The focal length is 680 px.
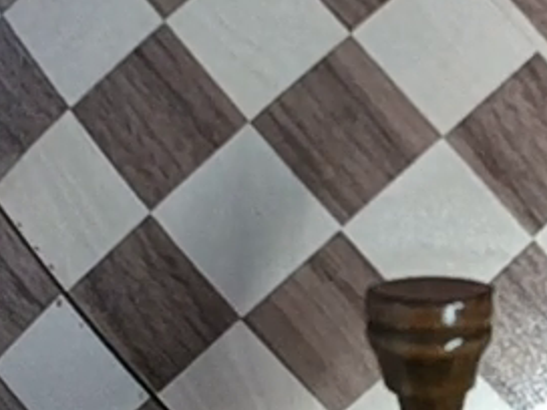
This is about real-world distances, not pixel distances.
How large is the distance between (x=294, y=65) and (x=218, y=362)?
2.68 inches

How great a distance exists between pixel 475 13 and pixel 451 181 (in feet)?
0.127

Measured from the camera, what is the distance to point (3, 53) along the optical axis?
6.06 inches

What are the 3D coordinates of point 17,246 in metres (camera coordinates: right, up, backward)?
(-0.061, -0.010, -0.154)

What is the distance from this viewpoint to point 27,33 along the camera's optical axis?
15.3cm

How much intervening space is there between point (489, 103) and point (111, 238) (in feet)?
0.295

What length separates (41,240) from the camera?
0.154 m

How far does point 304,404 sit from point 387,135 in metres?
0.063

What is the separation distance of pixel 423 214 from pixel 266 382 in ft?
0.168

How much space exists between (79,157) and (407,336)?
9.6 cm

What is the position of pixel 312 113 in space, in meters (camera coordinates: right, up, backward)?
(0.008, 0.020, -0.146)

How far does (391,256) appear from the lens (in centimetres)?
14.5

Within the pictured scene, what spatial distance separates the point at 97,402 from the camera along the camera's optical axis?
6.03 inches

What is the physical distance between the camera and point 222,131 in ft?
0.487

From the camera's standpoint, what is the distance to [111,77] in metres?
0.151

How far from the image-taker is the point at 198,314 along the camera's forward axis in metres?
0.150

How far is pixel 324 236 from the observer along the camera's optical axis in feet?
0.481

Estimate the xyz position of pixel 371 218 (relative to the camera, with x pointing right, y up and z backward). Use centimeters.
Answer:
(2.1, -0.3, -14.5)
